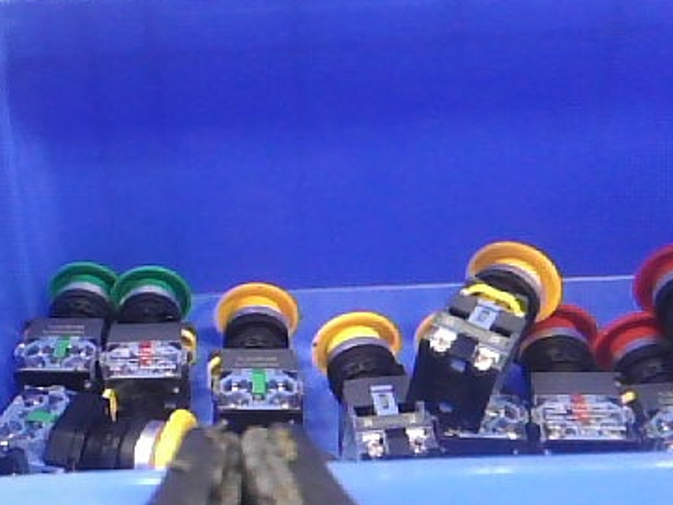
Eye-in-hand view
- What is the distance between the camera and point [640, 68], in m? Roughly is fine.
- 0.44 m
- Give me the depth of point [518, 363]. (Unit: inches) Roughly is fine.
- 16 in
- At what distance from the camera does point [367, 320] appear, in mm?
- 395 mm
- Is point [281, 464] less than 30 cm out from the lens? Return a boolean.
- true
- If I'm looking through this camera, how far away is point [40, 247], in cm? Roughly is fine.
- 42 cm
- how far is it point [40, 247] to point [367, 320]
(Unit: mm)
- 160 mm
